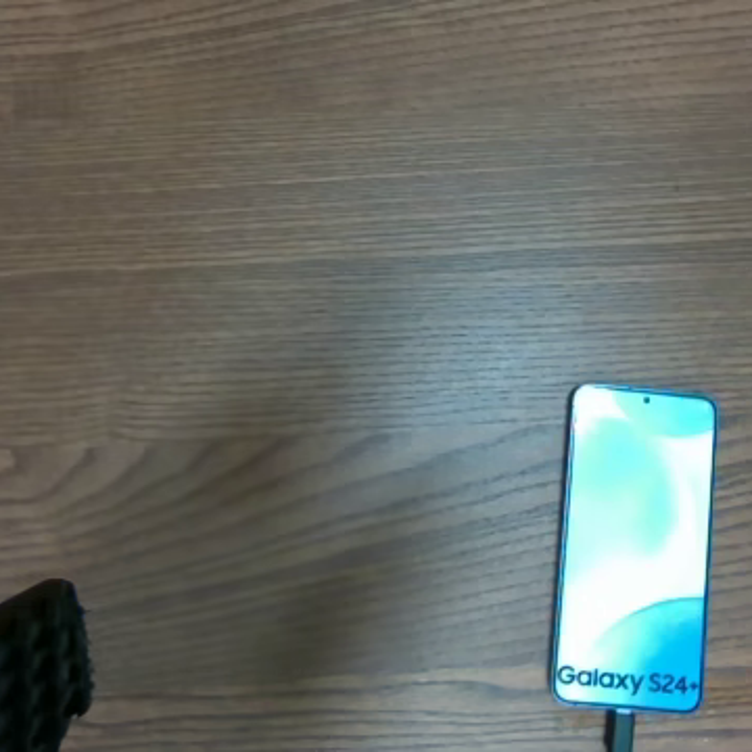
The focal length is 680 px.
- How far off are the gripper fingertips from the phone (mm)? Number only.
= 276
